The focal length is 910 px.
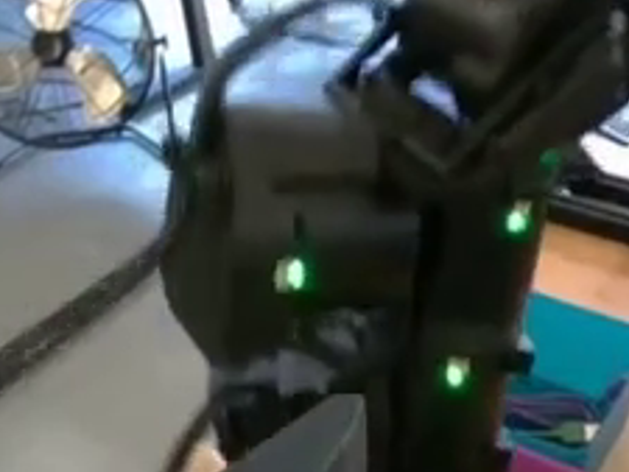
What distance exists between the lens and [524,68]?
274 millimetres

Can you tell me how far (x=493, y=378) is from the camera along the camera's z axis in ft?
1.02

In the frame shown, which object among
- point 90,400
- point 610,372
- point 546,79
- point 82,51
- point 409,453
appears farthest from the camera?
point 82,51

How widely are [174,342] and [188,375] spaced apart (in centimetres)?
13.4

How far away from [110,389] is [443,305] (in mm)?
1757

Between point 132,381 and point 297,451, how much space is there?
1946 millimetres

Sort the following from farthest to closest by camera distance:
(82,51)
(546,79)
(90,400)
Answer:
(82,51)
(90,400)
(546,79)

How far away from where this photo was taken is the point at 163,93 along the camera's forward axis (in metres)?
3.06

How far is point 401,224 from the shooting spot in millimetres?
283

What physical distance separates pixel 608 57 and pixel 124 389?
5.897ft

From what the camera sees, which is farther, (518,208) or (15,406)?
(15,406)

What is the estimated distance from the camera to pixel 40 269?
239.0 cm

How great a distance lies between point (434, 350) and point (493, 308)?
26 mm

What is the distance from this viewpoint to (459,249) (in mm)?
291

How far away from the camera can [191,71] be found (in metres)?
3.32

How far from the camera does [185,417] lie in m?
1.86

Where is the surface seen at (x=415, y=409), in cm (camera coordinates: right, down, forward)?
(3.4, 5.9, 30.2)

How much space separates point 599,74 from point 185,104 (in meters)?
2.91

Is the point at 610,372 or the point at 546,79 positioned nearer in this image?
the point at 546,79

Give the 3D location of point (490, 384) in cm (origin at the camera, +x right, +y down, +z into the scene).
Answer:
(6.2, 5.2, 31.0)

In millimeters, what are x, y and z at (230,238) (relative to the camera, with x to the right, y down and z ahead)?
(-24, 1, 273)

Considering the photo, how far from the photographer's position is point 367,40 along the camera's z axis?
0.32 meters

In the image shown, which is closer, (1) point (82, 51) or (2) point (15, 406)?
(2) point (15, 406)
